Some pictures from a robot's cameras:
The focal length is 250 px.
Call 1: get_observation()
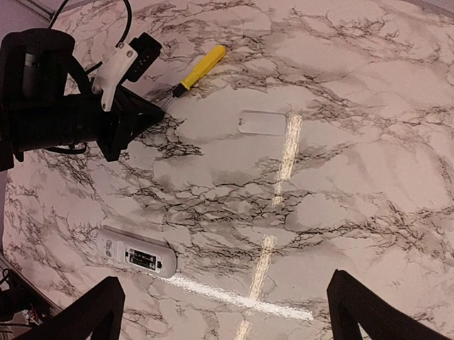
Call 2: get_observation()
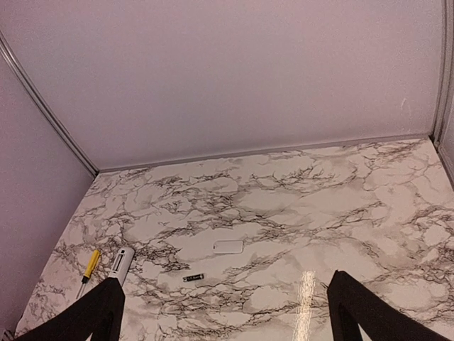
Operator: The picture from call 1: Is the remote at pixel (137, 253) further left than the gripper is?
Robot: Yes.
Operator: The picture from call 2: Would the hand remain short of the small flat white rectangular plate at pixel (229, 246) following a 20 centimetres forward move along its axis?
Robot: Yes.
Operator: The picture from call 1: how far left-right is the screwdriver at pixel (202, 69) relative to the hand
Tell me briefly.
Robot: About 2.8 centimetres to the left, I think.
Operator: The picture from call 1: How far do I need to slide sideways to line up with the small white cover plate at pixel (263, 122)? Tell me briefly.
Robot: Probably 5.2 centimetres to the right.
